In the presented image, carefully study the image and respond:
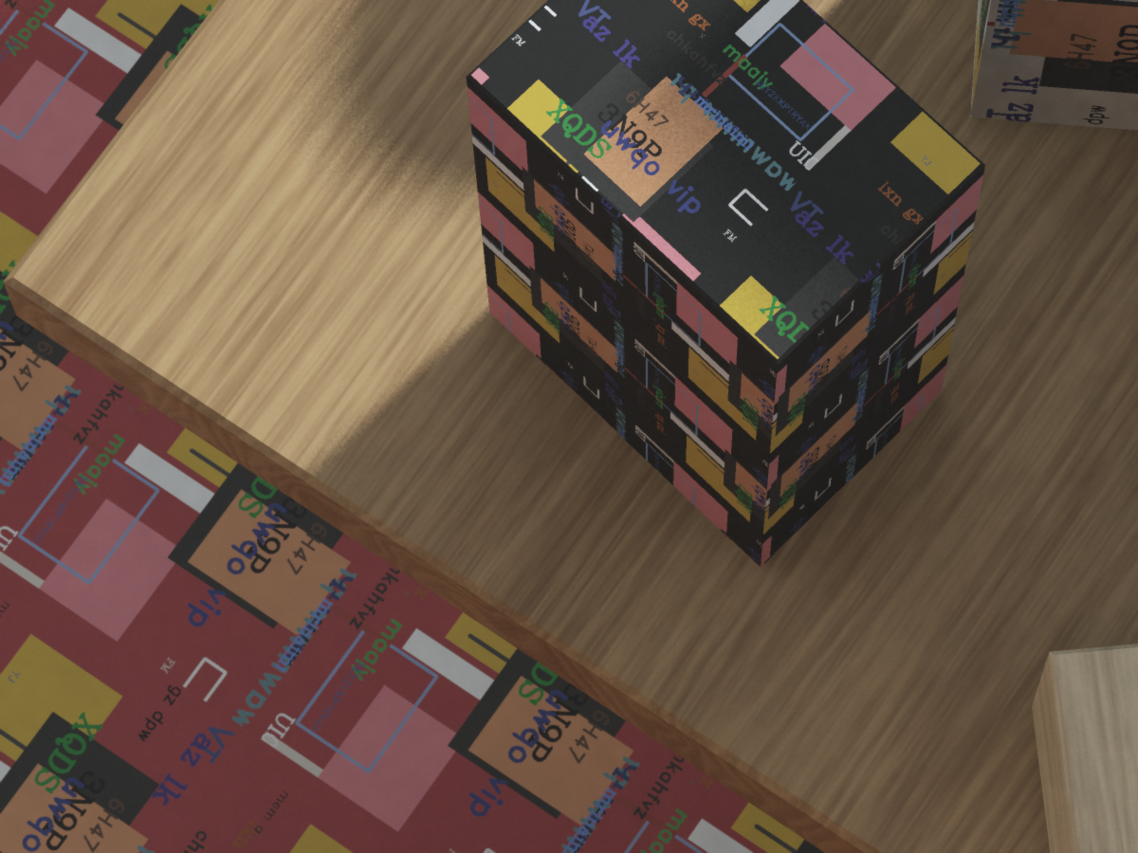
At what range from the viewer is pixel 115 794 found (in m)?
2.003

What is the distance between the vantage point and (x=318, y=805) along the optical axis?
2000 millimetres

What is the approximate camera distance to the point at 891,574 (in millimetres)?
1121

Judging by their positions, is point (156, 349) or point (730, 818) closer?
point (156, 349)

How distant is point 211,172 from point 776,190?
0.717 ft

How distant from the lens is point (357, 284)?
3.761ft

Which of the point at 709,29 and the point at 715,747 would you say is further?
the point at 715,747

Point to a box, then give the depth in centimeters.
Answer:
(723, 241), 98.1 centimeters

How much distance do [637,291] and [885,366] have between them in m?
0.074

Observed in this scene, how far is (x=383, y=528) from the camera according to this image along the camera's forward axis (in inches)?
44.40

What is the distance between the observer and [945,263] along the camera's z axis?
102.9 centimetres

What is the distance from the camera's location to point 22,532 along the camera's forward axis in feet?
6.694

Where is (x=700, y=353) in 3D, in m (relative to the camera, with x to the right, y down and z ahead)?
(0.029, -0.016, 1.015)

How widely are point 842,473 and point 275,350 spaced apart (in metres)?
0.146

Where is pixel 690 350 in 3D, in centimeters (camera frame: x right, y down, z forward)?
(2.7, -1.7, 101.9)

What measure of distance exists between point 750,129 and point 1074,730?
168mm

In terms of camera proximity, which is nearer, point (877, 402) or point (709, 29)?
point (709, 29)

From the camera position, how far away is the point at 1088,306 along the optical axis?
1141 millimetres
